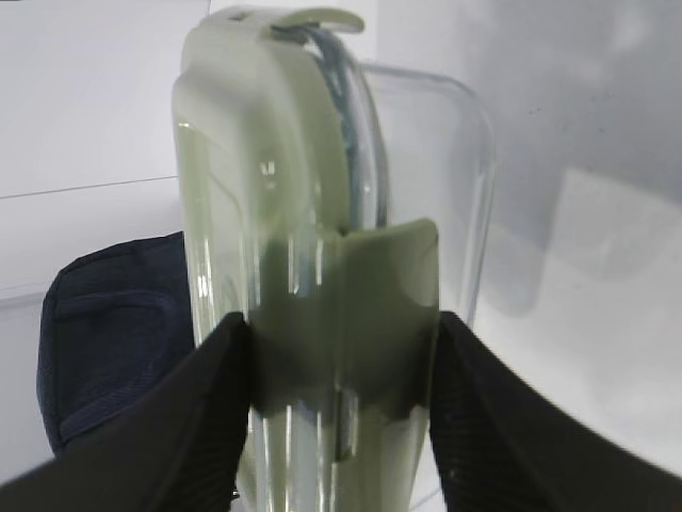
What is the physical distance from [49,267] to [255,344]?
3.659ft

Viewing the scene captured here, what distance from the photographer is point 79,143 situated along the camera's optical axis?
72.1 centimetres

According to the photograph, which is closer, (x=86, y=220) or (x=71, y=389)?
(x=71, y=389)

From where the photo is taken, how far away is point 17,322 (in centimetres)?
114.3

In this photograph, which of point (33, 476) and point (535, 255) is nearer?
point (33, 476)

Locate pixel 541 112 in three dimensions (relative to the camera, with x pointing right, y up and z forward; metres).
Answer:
(0.061, 0.038, 0.163)

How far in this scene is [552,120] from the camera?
0.159 m

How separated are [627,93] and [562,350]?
8.3cm

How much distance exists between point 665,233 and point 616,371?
1.81 inches

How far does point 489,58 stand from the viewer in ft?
0.587

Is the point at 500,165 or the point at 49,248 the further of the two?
the point at 49,248

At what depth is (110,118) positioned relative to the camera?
692 millimetres

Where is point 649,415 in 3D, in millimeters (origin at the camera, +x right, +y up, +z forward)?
(86, -50, 147)

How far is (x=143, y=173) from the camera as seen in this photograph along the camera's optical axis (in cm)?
83.0

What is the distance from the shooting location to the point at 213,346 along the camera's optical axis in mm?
97

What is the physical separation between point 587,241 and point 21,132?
0.717 metres

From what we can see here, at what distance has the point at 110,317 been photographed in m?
0.441

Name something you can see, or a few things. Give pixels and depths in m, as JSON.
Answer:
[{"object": "lunch box", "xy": [321, 268], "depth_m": 0.080}]
